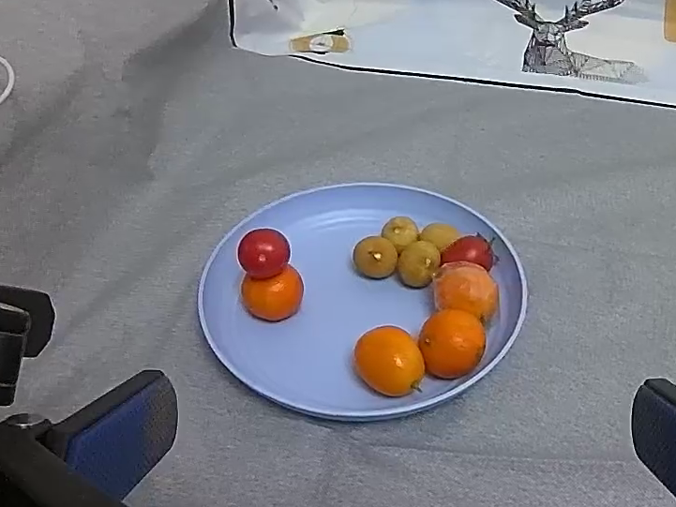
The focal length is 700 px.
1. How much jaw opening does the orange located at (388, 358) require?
Probably around 4.0 centimeters.
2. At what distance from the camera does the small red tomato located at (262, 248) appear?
Looks like 39.3 centimeters.
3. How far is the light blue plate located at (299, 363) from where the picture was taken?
39.2 centimeters from the camera.
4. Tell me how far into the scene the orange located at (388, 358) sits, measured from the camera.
Close to 36.6 centimeters.
